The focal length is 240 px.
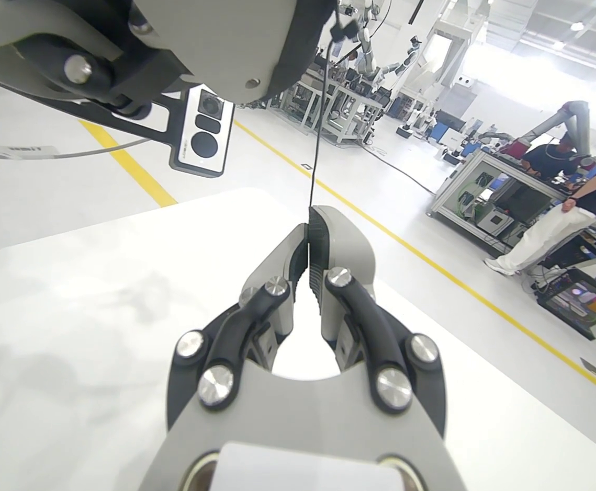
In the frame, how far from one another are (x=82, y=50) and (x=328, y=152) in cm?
352.9

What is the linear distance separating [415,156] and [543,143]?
9.528 ft

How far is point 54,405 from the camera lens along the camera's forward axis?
231mm

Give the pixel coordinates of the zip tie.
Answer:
[318, 120]

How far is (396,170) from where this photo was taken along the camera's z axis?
4024mm

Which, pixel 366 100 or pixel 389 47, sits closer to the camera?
pixel 366 100

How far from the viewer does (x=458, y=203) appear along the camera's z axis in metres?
2.767

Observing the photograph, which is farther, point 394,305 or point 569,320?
point 569,320

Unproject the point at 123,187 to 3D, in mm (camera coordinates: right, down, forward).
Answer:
(-1008, -346, 1366)

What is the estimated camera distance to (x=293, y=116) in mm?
3845

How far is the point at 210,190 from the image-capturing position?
65.07 inches

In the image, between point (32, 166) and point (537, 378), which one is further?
point (537, 378)

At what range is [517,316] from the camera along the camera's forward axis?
6.416ft

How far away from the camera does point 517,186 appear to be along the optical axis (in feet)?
8.422

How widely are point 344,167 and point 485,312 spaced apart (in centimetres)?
222.3

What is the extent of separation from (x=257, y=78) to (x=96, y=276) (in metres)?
0.352

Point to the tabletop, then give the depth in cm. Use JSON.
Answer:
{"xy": [57, 277], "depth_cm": 30.1}

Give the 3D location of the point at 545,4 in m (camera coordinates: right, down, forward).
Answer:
(4.756, -4.631, 3.755)

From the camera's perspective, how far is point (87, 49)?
69mm
